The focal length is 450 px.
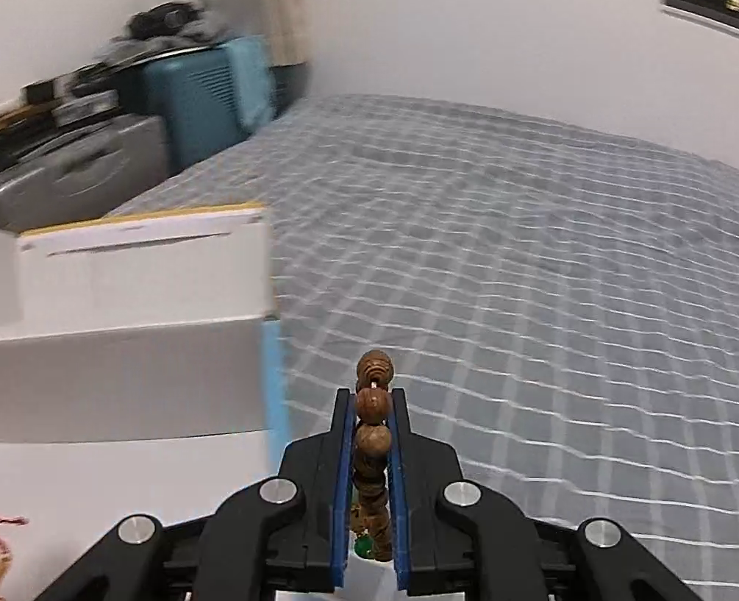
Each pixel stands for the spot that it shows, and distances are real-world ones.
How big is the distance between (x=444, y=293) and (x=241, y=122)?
80.7 cm

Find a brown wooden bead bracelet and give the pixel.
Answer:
[374, 440]

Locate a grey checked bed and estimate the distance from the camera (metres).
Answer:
[584, 329], 0.496 metres

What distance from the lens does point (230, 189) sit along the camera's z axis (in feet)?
2.629

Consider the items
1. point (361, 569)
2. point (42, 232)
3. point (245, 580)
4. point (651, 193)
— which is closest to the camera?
point (245, 580)

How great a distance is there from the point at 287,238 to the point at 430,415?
37.2 cm

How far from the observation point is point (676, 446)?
340 mm

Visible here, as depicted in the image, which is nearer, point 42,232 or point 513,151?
point 42,232

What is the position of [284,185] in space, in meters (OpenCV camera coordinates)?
(-0.158, -0.214, 0.821)

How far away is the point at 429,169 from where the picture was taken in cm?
89.0

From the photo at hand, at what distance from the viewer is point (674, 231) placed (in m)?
0.710

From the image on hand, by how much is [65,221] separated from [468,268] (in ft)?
2.360

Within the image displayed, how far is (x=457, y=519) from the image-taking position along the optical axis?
69mm

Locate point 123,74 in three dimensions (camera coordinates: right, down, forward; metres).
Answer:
(-0.562, -0.509, 0.827)

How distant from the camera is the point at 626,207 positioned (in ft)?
2.523

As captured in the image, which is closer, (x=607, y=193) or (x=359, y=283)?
(x=359, y=283)

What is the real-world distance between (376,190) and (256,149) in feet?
1.110

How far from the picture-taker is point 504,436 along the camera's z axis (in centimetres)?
36.4

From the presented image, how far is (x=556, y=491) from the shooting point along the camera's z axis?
1.041 ft
